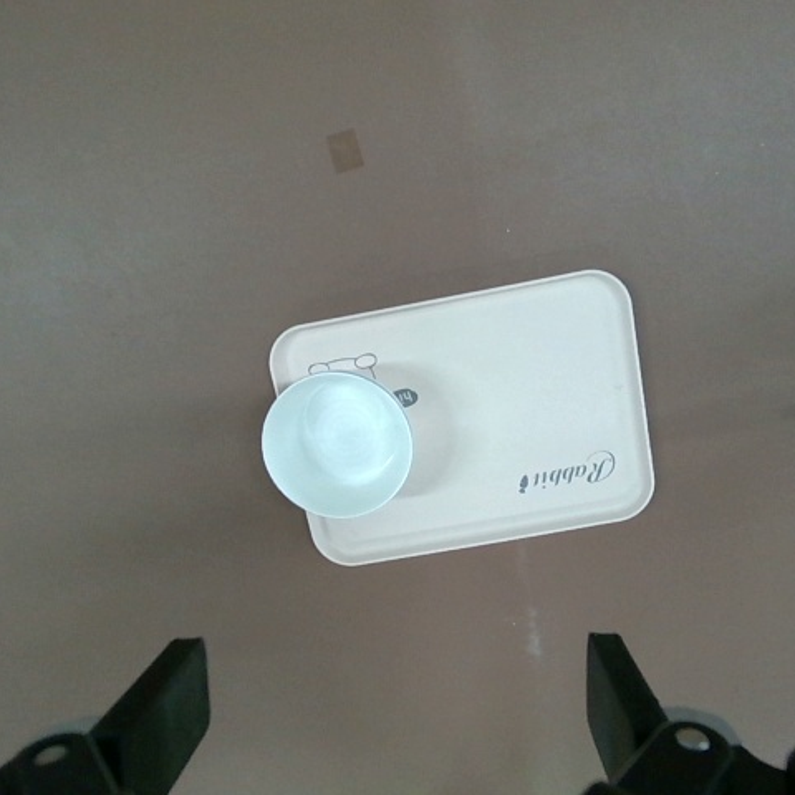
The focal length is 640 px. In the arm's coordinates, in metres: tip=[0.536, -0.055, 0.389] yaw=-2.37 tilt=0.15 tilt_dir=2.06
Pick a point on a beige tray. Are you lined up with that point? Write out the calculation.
Beige tray: pixel (550, 380)
Going straight down, the gripper lands at: (447, 370)
Error right in the image ≈ 0.088 m
Error up in the image ≈ -0.010 m
Image right, in the arm's axes = (cos(yaw), sin(yaw)) = (cos(-2.37), sin(-2.37)) = (-0.717, -0.697)
Image up, in the arm's axes = (-sin(yaw), cos(yaw)) = (0.697, -0.717)
Move = error right · image right + error up · image up = 0.088 · (-0.717, -0.697) + (-0.010) · (0.697, -0.717) = (-0.070, -0.054) m
New position = tip + move = (0.536, -0.055) + (-0.070, -0.054) = (0.466, -0.109) m
Length of the move = √((-0.070)² + (-0.054)²) = 0.088 m
Lined up (within 0.02 m)? 0.088 ≥ 0.02, so no
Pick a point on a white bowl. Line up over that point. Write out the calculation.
White bowl: pixel (337, 441)
Going straight down, the gripper lands at: (447, 370)
Error right in the image ≈ -0.094 m
Error up in the image ≈ -0.056 m
Image right, in the arm's axes = (cos(yaw), sin(yaw)) = (cos(-2.37), sin(-2.37)) = (-0.717, -0.697)
Image up, in the arm's axes = (-sin(yaw), cos(yaw)) = (0.697, -0.717)
Move = error right · image right + error up · image up = -0.094 · (-0.717, -0.697) + (-0.056) · (0.697, -0.717) = (0.028, 0.106) m
New position = tip + move = (0.536, -0.055) + (0.028, 0.106) = (0.564, 0.051) m
Length of the move = √(0.028² + 0.106²) = 0.110 m
Lined up already (within 0.02 m)? 0.110 ≥ 0.02, so no
